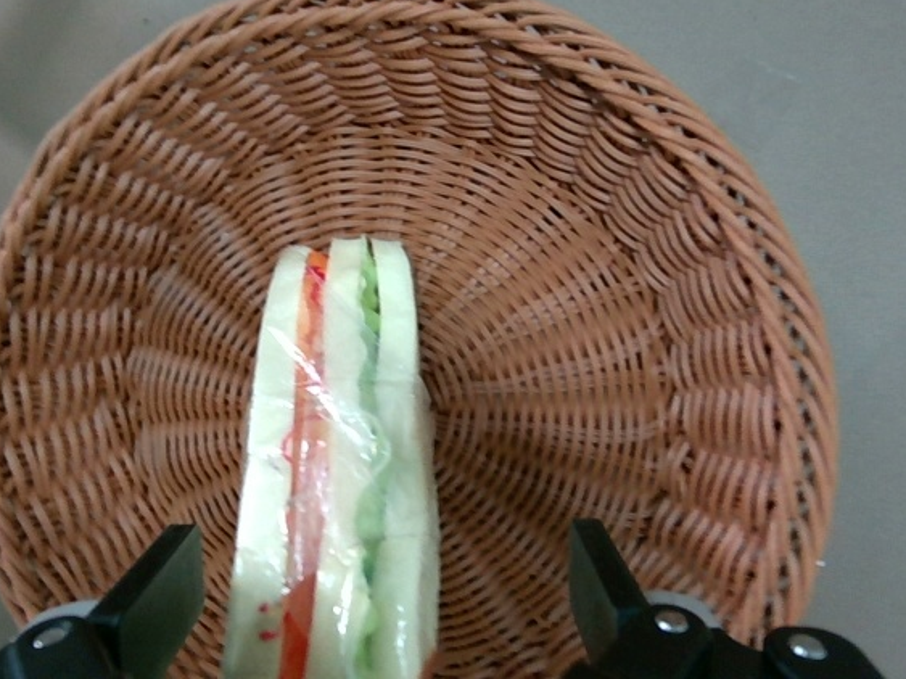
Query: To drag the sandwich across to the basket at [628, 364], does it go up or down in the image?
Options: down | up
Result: up
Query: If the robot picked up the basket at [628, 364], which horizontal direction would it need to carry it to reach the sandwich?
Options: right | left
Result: left
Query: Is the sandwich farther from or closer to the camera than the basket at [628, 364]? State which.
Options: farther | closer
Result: closer
